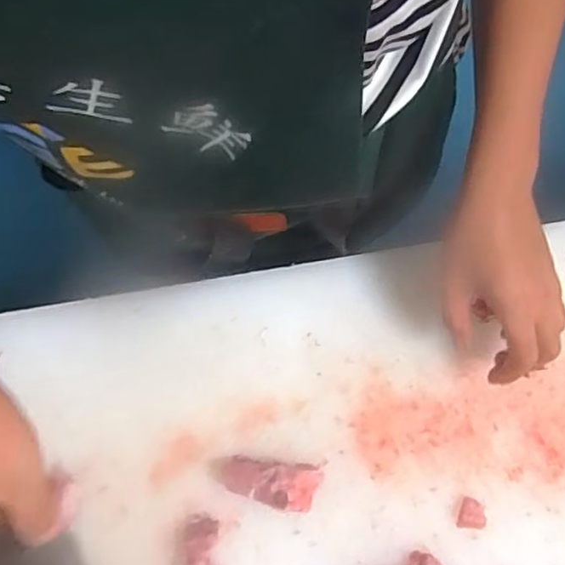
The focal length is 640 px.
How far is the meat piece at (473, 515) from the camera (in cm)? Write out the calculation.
Edges: (471, 497), (471, 529)
Real size ≈ 2.6 cm
Size in the image = 529 - 497 = 32 px
Distance from the camera = focal length · real size / size in the image = 640 · 2.6 / 32 = 52.0 cm
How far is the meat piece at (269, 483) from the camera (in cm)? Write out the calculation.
Edges: (215, 473), (318, 487)
Real size ≈ 8.6 cm
Size in the image = √((318 - 215)² + (487 - 473)²) = 104 px
Distance from the camera = focal length · real size / size in the image = 640 · 8.6 / 104 = 52.9 cm
